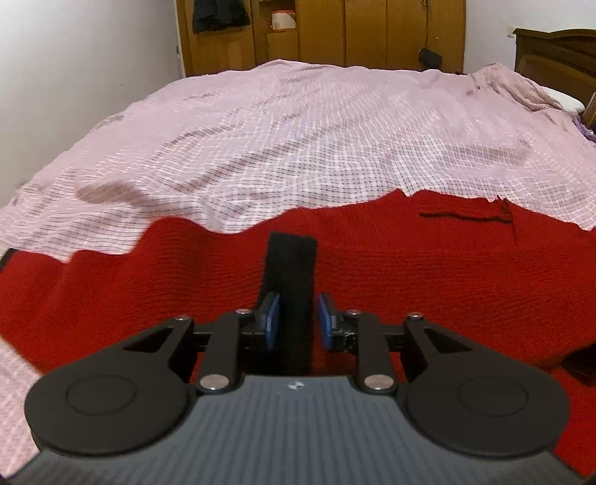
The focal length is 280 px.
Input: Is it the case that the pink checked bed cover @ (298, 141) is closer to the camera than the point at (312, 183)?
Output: nope
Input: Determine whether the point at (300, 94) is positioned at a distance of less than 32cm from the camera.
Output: nope
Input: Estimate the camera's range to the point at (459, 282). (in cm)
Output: 18.8cm
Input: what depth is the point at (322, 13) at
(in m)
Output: 1.879m
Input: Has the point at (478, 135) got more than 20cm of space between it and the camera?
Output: yep
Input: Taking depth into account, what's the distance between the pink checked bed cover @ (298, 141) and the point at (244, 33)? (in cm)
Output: 300.8cm
